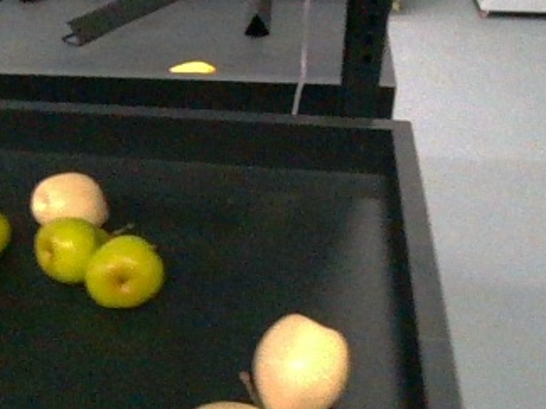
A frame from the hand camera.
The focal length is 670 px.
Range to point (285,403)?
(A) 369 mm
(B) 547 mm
B
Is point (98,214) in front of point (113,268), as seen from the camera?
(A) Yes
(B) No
B
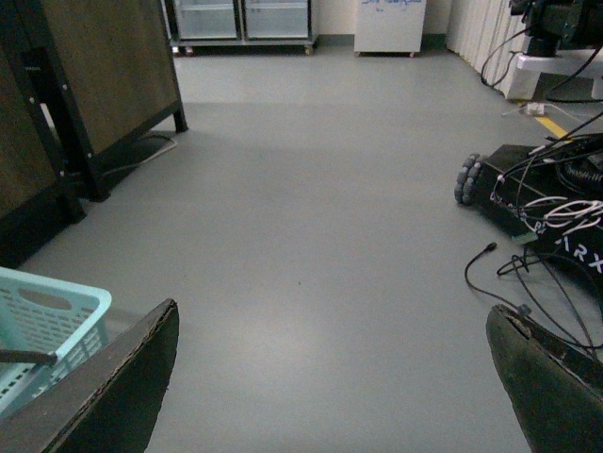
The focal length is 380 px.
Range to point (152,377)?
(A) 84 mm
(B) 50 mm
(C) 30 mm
A
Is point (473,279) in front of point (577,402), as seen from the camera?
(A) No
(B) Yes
A
